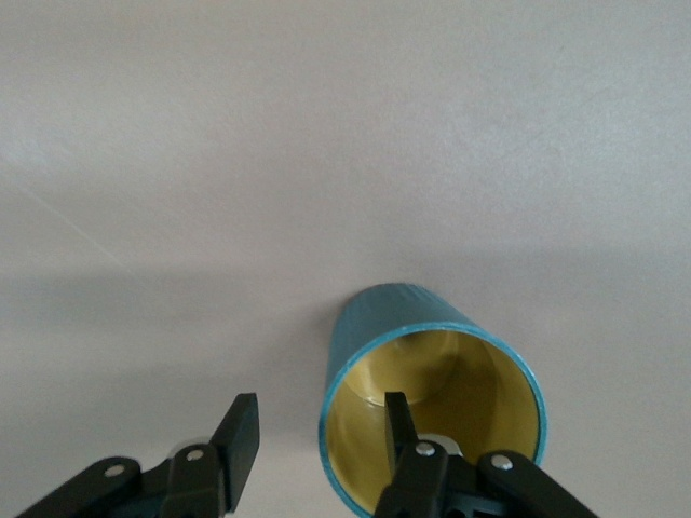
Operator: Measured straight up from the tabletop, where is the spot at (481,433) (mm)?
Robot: ~56 millimetres
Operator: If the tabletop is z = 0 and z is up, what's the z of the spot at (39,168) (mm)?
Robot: ~0 millimetres
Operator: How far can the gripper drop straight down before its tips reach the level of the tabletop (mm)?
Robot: ~82 millimetres
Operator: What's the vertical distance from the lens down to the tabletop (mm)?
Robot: ~238 millimetres
